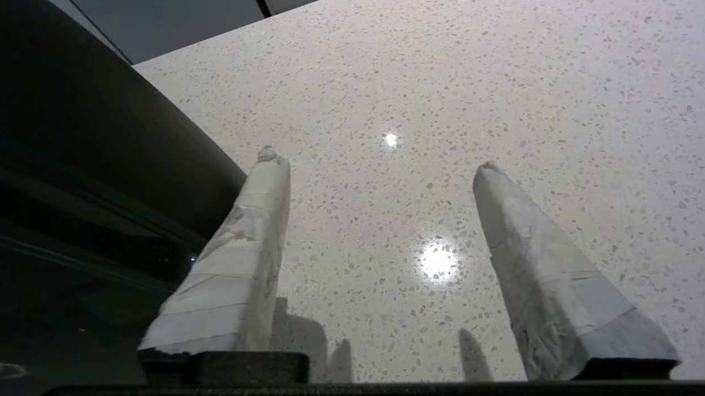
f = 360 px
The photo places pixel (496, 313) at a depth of 8 in.
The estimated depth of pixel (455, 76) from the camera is 11 in.
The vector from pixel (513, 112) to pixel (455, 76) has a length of 2 in.
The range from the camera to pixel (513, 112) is 10 in.
